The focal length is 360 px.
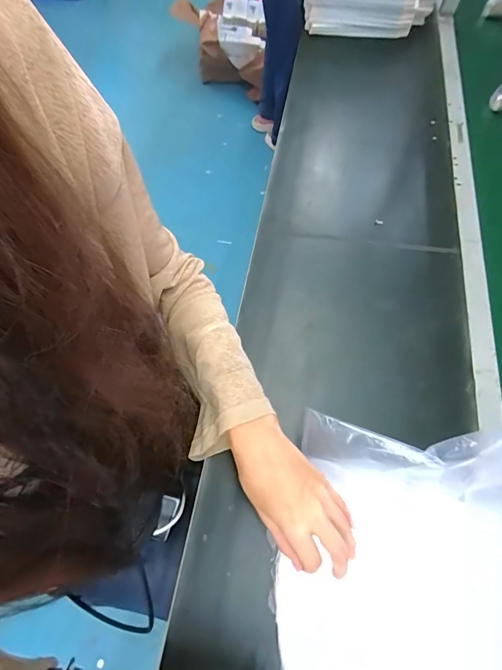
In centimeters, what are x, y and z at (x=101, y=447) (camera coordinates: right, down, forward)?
(-11.4, 8.5, 28.1)

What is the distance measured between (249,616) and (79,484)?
0.212 m

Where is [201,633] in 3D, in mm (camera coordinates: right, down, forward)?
(-45, 278, 349)

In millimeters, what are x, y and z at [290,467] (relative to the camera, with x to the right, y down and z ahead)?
(37, 121, 335)

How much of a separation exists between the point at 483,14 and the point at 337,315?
923 mm

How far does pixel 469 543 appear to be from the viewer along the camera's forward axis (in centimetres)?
36.9

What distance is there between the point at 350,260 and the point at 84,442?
406mm

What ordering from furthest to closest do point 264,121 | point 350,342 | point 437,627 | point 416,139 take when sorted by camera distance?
point 264,121 > point 416,139 > point 350,342 > point 437,627

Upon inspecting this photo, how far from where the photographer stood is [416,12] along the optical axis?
2.280 ft

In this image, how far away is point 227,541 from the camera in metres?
0.388

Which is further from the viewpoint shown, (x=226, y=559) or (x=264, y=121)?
(x=264, y=121)

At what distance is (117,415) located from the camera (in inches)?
10.97

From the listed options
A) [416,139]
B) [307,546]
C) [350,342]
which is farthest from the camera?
[416,139]

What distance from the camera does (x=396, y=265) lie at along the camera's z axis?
1.635 ft

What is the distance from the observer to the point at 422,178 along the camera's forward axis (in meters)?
0.659

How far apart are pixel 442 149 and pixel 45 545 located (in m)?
0.772

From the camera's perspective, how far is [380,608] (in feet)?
1.173

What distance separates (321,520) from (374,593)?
0.128 m

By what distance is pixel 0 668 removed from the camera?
0.317 metres

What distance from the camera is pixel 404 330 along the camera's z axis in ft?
1.513

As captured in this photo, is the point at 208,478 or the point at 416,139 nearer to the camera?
the point at 208,478

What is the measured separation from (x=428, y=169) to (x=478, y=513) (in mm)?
572

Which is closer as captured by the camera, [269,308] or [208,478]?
[208,478]
